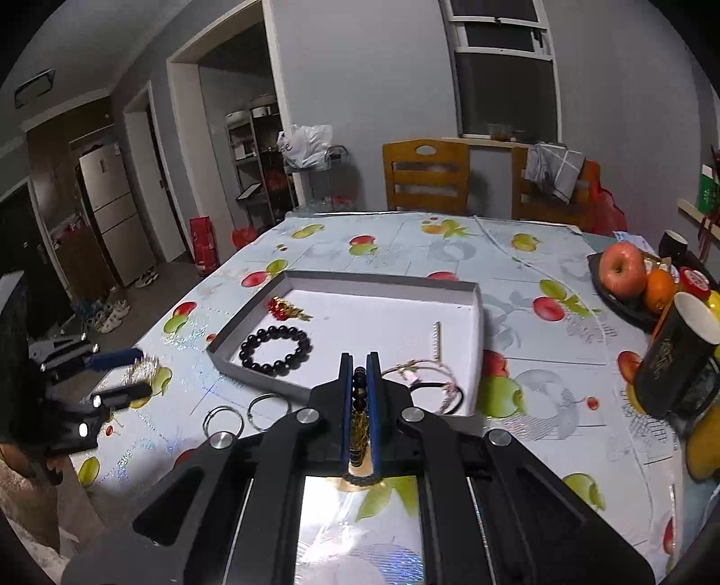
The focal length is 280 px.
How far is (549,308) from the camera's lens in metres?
0.320

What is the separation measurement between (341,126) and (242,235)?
1592 mm

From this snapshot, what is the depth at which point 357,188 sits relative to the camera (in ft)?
4.751

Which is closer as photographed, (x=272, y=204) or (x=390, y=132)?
(x=390, y=132)

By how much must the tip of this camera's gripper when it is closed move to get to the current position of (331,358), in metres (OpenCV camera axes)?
(-0.029, 0.035, 0.180)

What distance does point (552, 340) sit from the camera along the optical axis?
27.4 cm

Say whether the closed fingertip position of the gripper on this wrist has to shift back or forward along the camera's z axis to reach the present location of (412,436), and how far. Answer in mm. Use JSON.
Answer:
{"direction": "back", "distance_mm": 59}

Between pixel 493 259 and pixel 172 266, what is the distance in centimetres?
329.2

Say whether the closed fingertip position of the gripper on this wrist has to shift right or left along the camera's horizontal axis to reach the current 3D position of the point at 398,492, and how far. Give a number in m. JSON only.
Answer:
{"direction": "right", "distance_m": 0.032}

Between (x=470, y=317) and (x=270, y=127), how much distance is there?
8.757 ft

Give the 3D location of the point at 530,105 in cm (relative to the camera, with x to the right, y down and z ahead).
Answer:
(83.7, -91.8, 89.9)

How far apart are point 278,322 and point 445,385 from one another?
0.236 meters

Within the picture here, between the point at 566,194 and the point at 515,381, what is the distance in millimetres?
1051

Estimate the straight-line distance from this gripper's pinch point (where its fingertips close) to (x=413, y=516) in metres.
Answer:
0.140

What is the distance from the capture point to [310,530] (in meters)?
0.155

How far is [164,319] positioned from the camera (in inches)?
16.96

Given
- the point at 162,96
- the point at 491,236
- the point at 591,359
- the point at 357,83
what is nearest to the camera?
the point at 591,359

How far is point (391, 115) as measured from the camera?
1138 millimetres

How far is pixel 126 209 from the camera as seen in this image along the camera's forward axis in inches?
89.67

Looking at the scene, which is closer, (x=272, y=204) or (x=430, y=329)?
(x=430, y=329)

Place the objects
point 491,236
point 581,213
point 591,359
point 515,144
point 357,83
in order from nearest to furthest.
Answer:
point 591,359 < point 491,236 < point 581,213 < point 515,144 < point 357,83

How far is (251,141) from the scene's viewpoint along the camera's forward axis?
2.155 metres

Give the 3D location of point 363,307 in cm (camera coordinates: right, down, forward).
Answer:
(0.9, 1.6, 38.0)

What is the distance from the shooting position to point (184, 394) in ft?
0.927

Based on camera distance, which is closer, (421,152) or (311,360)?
(311,360)

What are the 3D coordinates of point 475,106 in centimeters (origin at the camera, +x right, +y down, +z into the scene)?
(57.9, -91.9, 103.0)

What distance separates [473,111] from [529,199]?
1.719 ft
